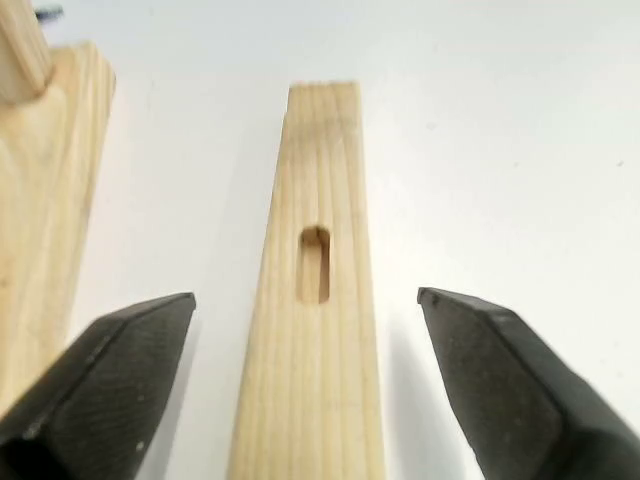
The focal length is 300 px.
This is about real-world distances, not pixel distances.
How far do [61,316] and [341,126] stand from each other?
14.4cm

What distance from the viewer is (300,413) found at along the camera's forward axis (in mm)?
83

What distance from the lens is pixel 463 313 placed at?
0.075m

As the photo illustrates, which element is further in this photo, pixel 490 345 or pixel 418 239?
pixel 418 239

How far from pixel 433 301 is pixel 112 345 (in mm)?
83

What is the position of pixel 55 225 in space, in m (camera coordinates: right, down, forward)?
(-0.115, -0.017, 0.134)

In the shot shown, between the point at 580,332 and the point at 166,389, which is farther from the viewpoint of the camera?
the point at 580,332

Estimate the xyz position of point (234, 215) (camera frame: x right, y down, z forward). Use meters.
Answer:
(-0.041, -0.024, 0.151)

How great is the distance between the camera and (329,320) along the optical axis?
95mm

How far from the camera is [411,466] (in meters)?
0.100

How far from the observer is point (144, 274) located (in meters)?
0.138

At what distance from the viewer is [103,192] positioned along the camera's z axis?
16.1cm

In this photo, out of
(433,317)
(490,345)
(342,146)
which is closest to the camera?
(490,345)

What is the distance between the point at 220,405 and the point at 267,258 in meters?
0.056

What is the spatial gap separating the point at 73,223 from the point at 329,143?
124 millimetres

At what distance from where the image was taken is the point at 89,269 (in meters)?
0.139

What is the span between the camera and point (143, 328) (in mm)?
74
